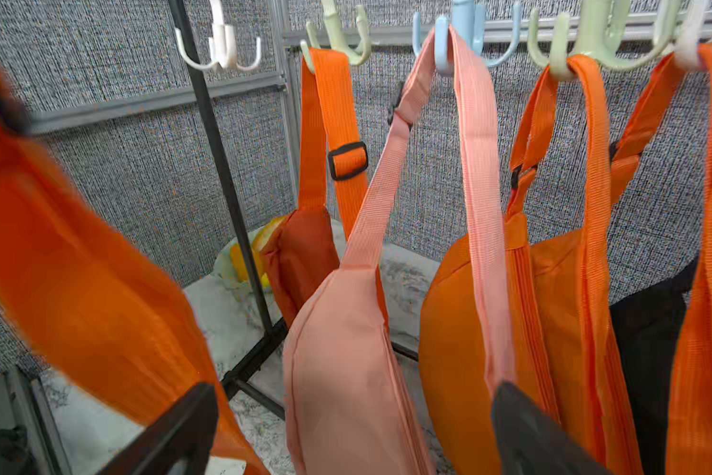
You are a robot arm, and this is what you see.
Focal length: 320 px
Is the gripper's left side, from the camera's view, the side facing the pink strap at (473, 87)? No.
Moving sideways at a steady speed, the pink strap at (473, 87) would exit the picture slowest by heading which way, left or right? Left.
If each object's y is its pixel distance from the top edge of the image, which is farther from zero, the orange strap at (594, 268) or the pink strap at (473, 87)? The orange strap.
Where would you grab the orange strap at (594, 268), its right or left side, to pull it in toward the middle of the image? Left.
